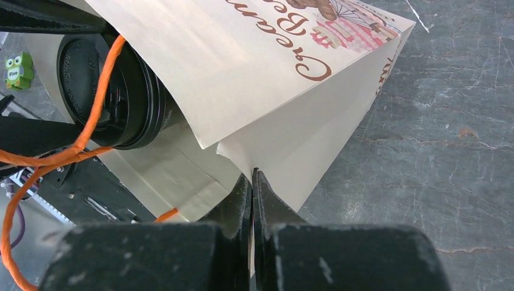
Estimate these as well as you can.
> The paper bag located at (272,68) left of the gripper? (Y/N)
N
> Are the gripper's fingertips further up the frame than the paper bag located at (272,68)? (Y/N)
N.
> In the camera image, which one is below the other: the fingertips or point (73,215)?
Point (73,215) appears below the fingertips in the camera image.
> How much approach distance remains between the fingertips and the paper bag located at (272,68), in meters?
The paper bag located at (272,68): 0.047 m.
